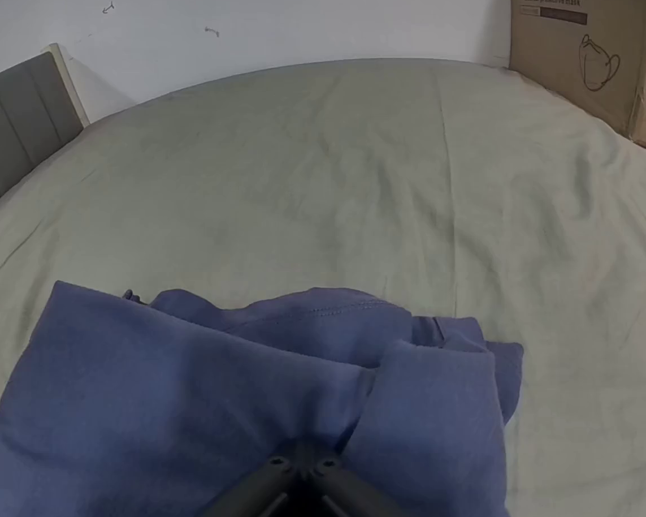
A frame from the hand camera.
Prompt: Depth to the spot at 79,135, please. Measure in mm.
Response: 848 millimetres

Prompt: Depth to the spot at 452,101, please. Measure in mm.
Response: 431 millimetres

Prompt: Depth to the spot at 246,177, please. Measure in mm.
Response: 280 millimetres

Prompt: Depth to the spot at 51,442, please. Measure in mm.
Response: 84 millimetres

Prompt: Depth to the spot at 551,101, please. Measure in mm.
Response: 502 millimetres

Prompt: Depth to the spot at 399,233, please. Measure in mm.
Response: 198 millimetres

